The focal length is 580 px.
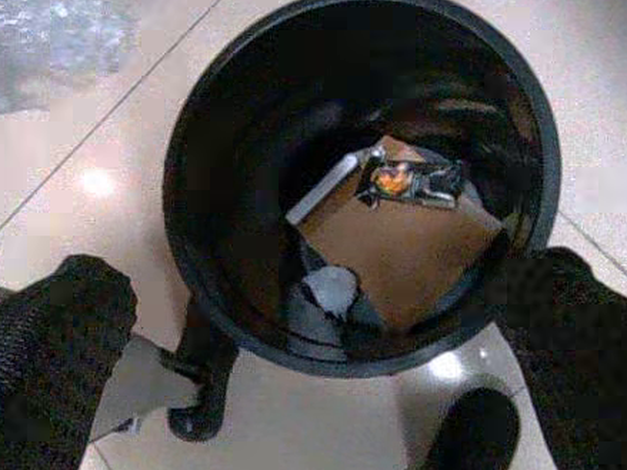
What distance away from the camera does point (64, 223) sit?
69.9 cm

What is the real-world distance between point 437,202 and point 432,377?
171 millimetres

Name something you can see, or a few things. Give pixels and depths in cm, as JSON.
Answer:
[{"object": "black bin", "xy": [362, 177], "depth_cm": 55.5}]

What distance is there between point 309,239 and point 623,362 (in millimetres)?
494

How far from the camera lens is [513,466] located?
55.3 cm

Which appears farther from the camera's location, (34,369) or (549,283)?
(549,283)

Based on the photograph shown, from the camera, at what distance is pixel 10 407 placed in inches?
2.46

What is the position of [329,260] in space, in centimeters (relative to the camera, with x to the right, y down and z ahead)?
(1.5, 2.5, 56.4)

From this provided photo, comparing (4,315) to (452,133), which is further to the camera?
(452,133)

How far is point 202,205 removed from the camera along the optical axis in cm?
43.5

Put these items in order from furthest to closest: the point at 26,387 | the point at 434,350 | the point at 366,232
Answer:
1. the point at 366,232
2. the point at 434,350
3. the point at 26,387

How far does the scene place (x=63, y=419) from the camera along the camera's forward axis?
75mm

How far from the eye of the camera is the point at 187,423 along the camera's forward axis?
1.885 feet

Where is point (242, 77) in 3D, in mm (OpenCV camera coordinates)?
(-53, -115, 420)

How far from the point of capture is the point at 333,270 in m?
0.555

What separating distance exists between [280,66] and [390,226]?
7.62 inches

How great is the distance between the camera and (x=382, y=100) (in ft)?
1.692

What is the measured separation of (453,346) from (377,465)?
288 mm
